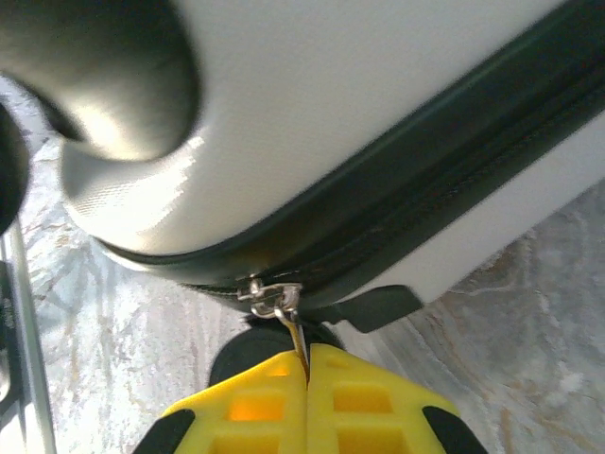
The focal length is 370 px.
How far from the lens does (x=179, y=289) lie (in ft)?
0.895

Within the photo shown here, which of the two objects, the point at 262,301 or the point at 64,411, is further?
the point at 64,411

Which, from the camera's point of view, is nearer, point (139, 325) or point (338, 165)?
point (338, 165)

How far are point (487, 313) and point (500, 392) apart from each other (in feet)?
0.108

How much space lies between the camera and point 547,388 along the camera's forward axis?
0.146 meters

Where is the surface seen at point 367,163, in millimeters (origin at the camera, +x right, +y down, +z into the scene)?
(11, -11, 65)

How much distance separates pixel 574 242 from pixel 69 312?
37.9cm

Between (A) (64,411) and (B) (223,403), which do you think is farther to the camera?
(A) (64,411)

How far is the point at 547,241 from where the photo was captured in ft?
0.551

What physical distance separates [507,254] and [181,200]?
163 millimetres

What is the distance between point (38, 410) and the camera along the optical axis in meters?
0.293

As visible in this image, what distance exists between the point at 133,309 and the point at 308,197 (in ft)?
0.884

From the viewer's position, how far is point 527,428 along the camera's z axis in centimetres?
14.4

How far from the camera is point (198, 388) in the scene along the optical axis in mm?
228

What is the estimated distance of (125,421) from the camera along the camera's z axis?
0.246 m

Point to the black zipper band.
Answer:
(425, 180)

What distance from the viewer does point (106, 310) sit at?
0.305 m

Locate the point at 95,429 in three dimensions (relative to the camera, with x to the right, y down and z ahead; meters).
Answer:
(-0.145, 0.141, 0.255)
